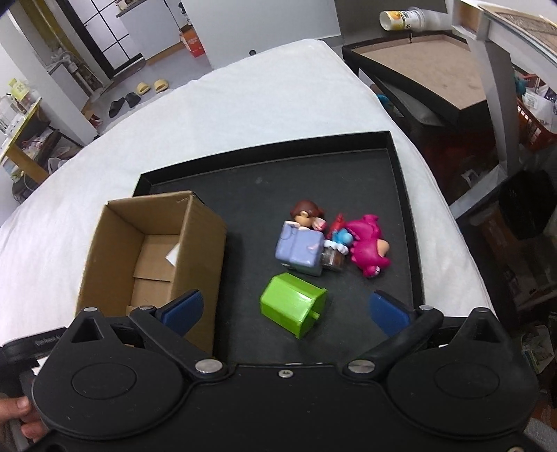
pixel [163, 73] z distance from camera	150 centimeters
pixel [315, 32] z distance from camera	111 centimeters
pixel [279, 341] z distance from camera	25 centimeters
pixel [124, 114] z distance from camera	136 centimeters
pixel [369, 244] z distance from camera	25 centimeters
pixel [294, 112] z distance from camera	39 centimeters
